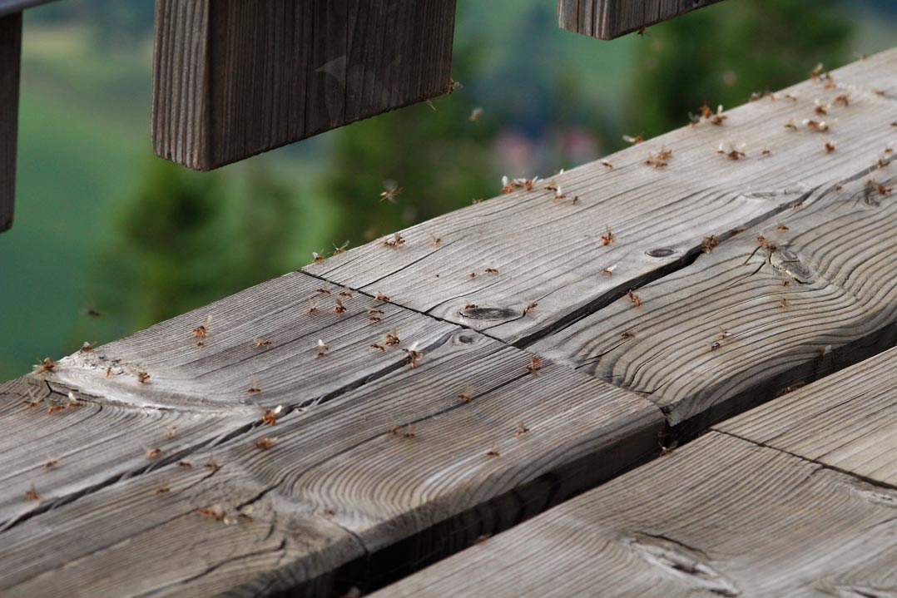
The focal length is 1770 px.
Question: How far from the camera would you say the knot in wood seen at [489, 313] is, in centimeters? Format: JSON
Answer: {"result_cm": 92.9}

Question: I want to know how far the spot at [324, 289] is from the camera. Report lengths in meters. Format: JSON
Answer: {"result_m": 0.936}

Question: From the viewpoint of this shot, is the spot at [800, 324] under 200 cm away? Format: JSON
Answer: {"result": true}

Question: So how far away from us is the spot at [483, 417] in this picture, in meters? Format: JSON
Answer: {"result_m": 0.905}

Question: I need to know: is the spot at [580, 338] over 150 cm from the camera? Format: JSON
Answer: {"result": false}

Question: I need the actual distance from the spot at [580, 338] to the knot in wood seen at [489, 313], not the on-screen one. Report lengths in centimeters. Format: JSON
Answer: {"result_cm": 4.9}

